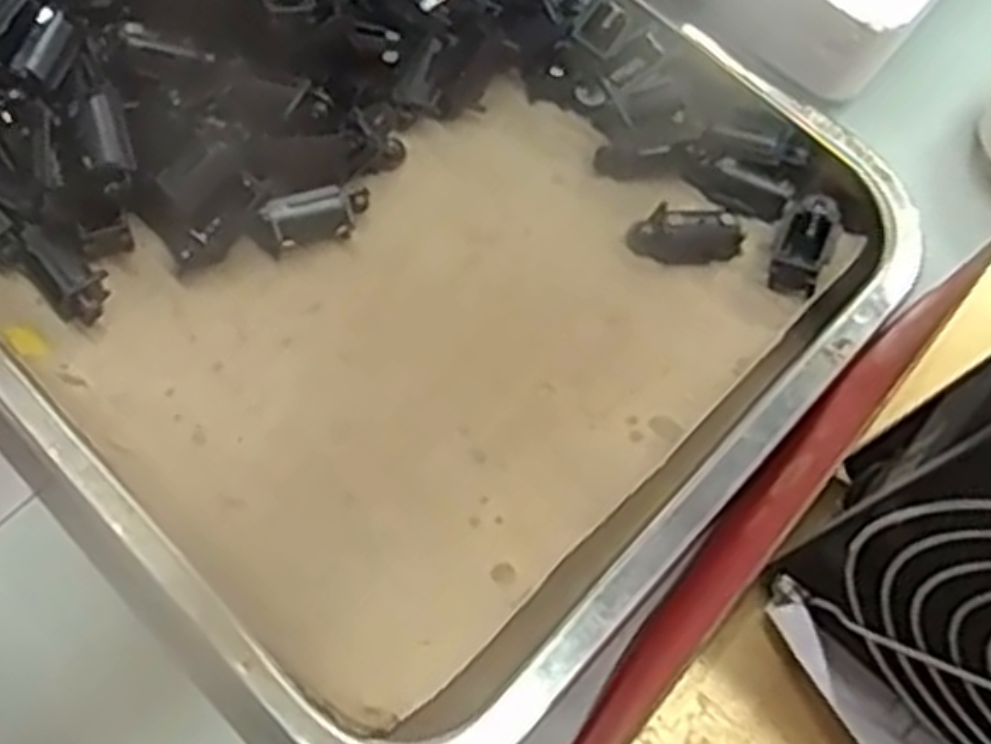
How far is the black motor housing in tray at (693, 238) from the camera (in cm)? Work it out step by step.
Endpoints: (627, 230), (744, 243)
Real size ≈ 3.8 cm
Size in pixels = sqrt((744 - 627)^2 + (243 - 230)^2) = 118 px
Focal length ≈ 1150 px
Depth = focal length * real size / size in pixels = 1150 * 3.8 / 118 = 37.0 cm
